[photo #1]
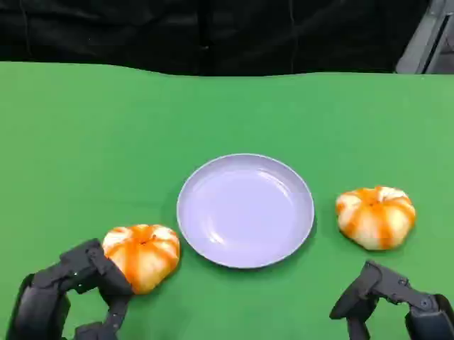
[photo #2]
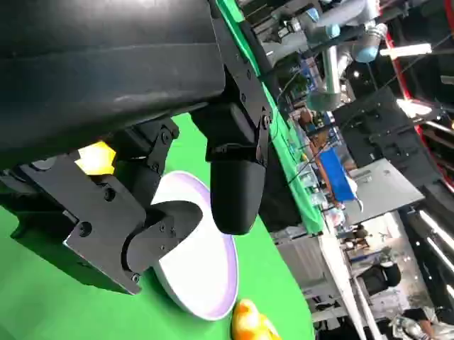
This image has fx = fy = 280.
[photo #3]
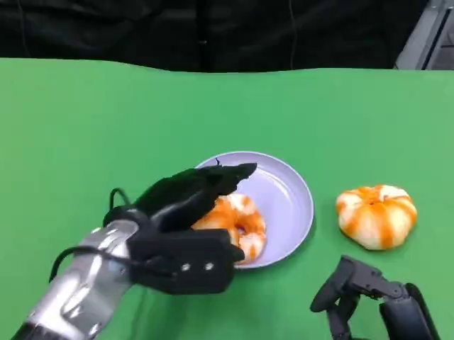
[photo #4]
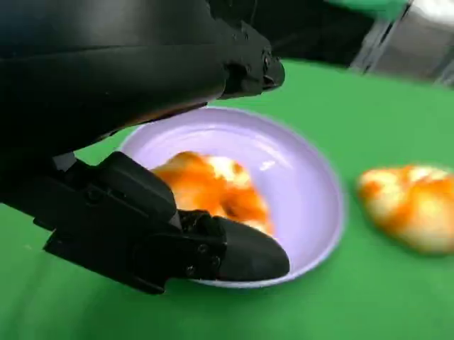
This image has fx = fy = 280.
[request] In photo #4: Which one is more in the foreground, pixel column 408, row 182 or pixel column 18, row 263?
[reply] pixel column 18, row 263
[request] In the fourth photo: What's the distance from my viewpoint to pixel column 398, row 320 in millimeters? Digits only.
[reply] 199
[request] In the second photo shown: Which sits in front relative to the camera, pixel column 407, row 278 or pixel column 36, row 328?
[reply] pixel column 36, row 328
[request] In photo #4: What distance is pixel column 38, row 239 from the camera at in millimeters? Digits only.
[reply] 197
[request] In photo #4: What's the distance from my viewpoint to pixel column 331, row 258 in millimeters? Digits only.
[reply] 228
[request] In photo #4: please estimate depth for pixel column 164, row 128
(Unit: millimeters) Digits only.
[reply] 286
